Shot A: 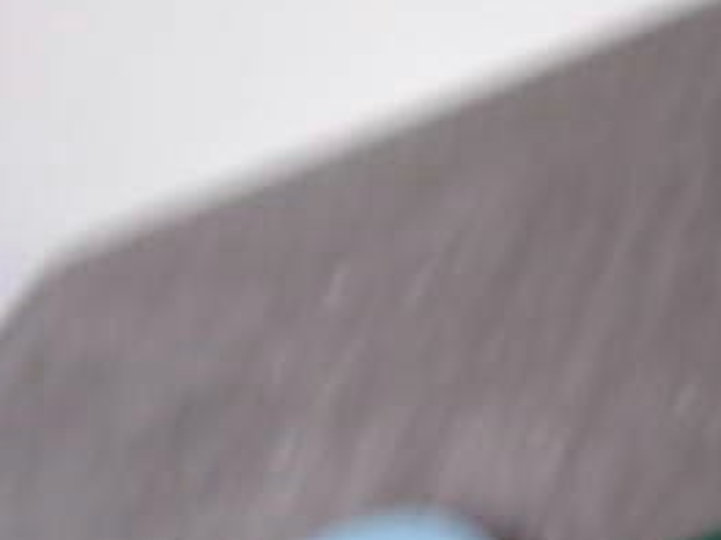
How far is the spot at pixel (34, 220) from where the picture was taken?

114.5cm

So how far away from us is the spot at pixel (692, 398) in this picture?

50.4cm

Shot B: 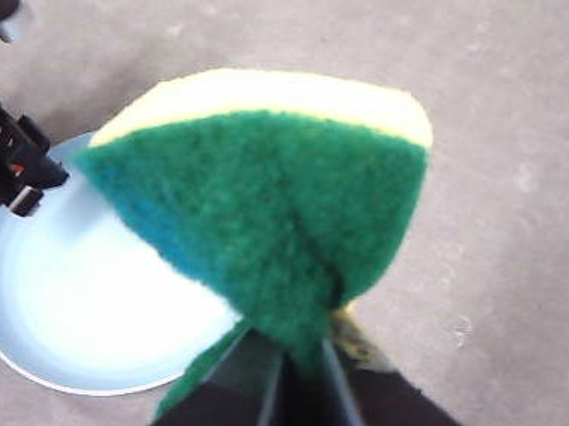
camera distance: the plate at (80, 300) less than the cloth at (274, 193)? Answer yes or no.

No

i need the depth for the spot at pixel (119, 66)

57.2cm

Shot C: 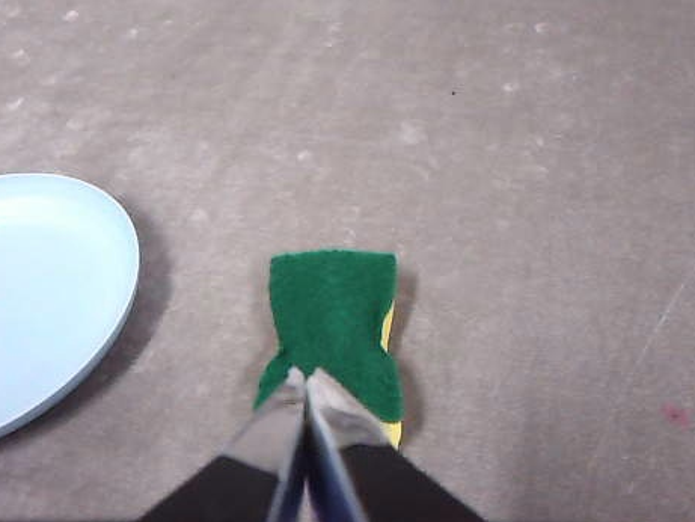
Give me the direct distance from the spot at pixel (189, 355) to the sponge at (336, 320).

9.0cm

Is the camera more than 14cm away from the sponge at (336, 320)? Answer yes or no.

Yes

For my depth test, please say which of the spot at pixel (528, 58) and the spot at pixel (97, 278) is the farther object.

The spot at pixel (528, 58)

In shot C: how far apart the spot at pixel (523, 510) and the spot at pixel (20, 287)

30.4cm

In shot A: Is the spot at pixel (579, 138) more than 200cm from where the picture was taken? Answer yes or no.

No

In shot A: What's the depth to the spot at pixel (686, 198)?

61.4cm

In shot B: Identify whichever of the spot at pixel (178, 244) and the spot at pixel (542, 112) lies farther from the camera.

The spot at pixel (542, 112)

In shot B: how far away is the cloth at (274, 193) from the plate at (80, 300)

38.1cm

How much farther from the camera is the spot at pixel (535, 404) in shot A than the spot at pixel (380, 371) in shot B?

46.7cm

